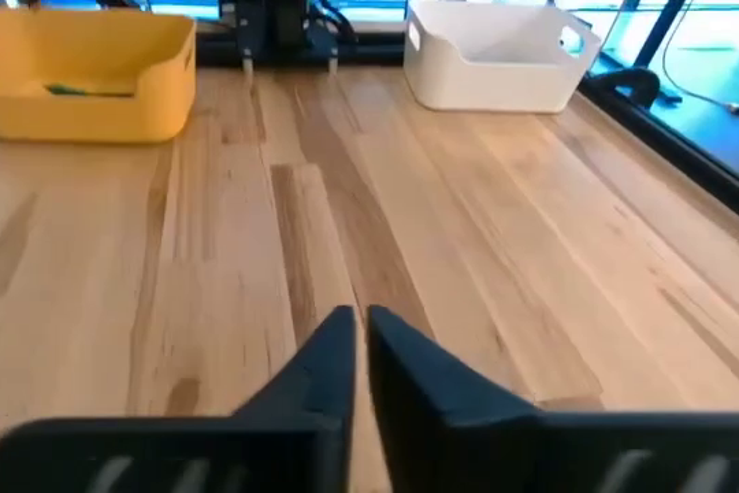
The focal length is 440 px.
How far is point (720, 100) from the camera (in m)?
2.616
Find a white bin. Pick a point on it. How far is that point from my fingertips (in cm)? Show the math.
Where the fingertips would meet: at (366, 322), depth ≈ 10.9 cm
White bin: at (456, 70), depth ≈ 46.6 cm
Forward = object depth − fingertip depth = 46.6 − 10.9 = 35.7 cm
Right of the fingertips ≈ 13.0 cm
Down from the fingertips ≈ -20.5 cm
Straight-line distance = √(forward² + right² + down²) = √(35.7² + 13.0² + (-20.5)²) = 43.2 cm
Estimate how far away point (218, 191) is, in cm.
37.2
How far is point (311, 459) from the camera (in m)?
0.035
